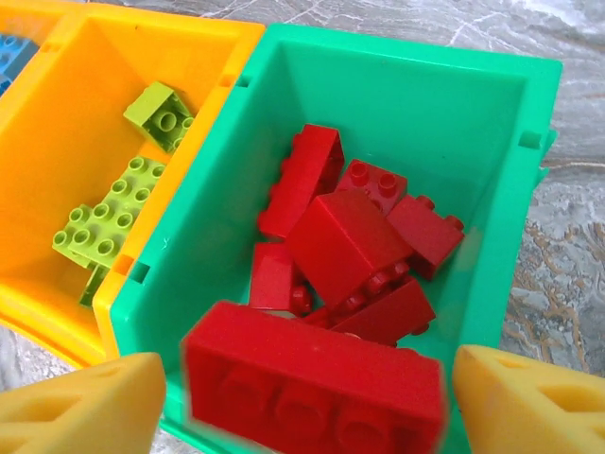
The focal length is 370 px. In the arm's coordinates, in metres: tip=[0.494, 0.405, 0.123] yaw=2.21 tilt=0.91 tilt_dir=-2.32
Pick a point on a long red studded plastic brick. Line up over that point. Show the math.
Long red studded plastic brick: at (313, 369)
Going straight down, the gripper lands at: (307, 367)
Gap right in the image: about 0.005 m
Gap up in the image: about -0.002 m
Image right, in the arm's axes = (cos(yaw), sin(yaw)) = (cos(2.21), sin(2.21)) = (-0.597, 0.803)
Image up, in the arm's axes = (-sin(yaw), cos(yaw)) = (-0.803, -0.597)
Move = gap right * image right + gap up * image up = 0.005 * (-0.597, 0.803) + (-0.002) * (-0.803, -0.597) = (-0.001, 0.005) m
Target = tip + move = (0.494, 0.405) + (-0.001, 0.005) = (0.493, 0.410) m
Length of the move = sqrt((-0.001)^2 + 0.005^2) = 0.005 m
Lined up before the move (within 0.02 m)? 0.005 < 0.02, so yes
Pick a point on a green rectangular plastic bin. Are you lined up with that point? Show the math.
Green rectangular plastic bin: at (396, 58)
Going straight down, the gripper lands at: (307, 367)
Gap right in the image: about 0.036 m
Gap up in the image: about 0.114 m
Image right, in the arm's axes = (cos(yaw), sin(yaw)) = (cos(2.21), sin(2.21)) = (-0.597, 0.803)
Image up, in the arm's axes = (-sin(yaw), cos(yaw)) = (-0.803, -0.597)
Move = gap right * image right + gap up * image up = 0.036 * (-0.597, 0.803) + 0.114 * (-0.803, -0.597) = (-0.113, -0.039) m
Target = tip + move = (0.494, 0.405) + (-0.113, -0.039) = (0.381, 0.366) m
Length of the move = sqrt((-0.113)^2 + (-0.039)^2) = 0.120 m
Lined up (within 0.02 m)? 0.120 >= 0.02, so no
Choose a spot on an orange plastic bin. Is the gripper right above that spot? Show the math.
Orange plastic bin: at (95, 67)
Going straight down, the gripper lands at: (307, 367)
Gap right in the image: about -0.129 m
Gap up in the image: about 0.170 m
Image right, in the arm's axes = (cos(yaw), sin(yaw)) = (cos(2.21), sin(2.21)) = (-0.597, 0.803)
Image up, in the arm's axes = (-sin(yaw), cos(yaw)) = (-0.803, -0.597)
Move = gap right * image right + gap up * image up = -0.129 * (-0.597, 0.803) + 0.170 * (-0.803, -0.597) = (-0.059, -0.205) m
Target = tip + move = (0.494, 0.405) + (-0.059, -0.205) = (0.435, 0.200) m
Length of the move = sqrt((-0.059)^2 + (-0.205)^2) = 0.213 m
Lined up (within 0.02 m)? 0.213 >= 0.02, so no
